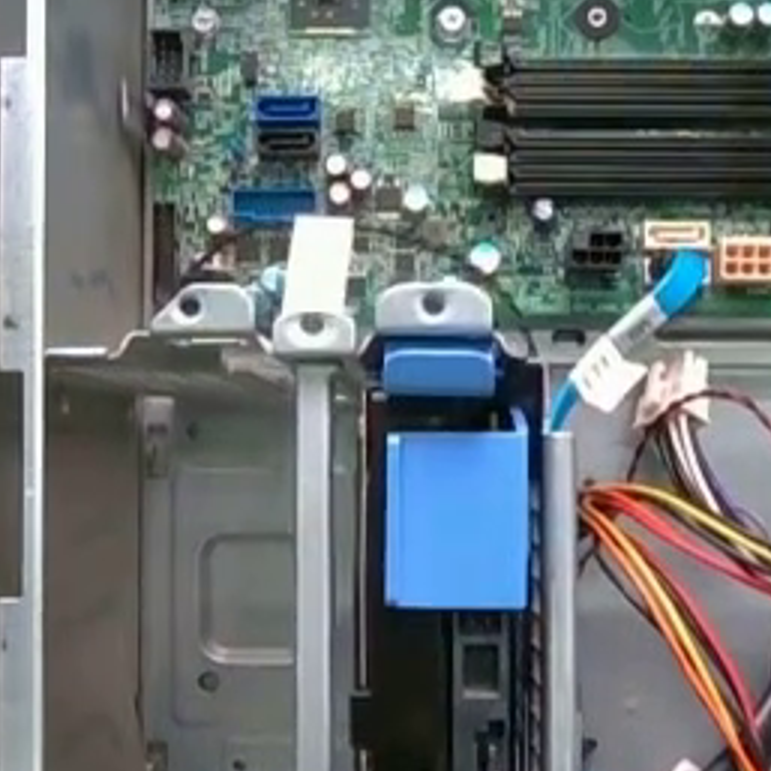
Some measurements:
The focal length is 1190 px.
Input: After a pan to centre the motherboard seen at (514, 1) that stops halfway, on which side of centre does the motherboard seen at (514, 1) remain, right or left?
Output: Right
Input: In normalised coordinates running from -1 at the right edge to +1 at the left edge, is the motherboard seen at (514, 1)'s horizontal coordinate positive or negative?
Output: Negative
